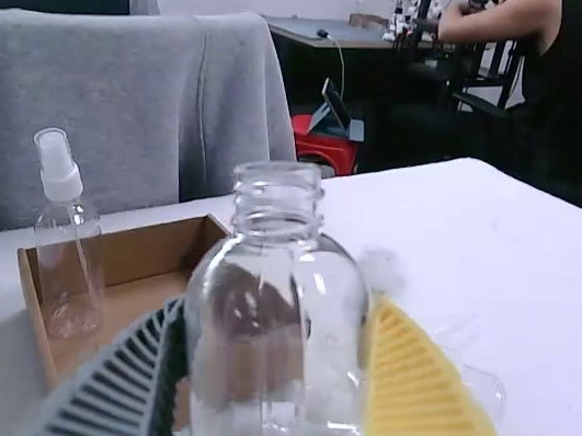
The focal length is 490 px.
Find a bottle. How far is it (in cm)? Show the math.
Location: (67, 228)
Endpoints: (36, 235), (101, 229)
Span in the image = sqrt((101 - 36)^2 + (235 - 229)^2) = 65 px
Physical span ≈ 4.2 cm
Depth = focal length * physical span / span in the image = 490 * 4.2 / 65 = 31.7 cm
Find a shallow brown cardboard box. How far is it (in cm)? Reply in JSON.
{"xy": [149, 261], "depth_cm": 41.1}
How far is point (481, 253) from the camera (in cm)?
48.3
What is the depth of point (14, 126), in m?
0.440
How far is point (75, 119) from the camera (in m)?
0.458
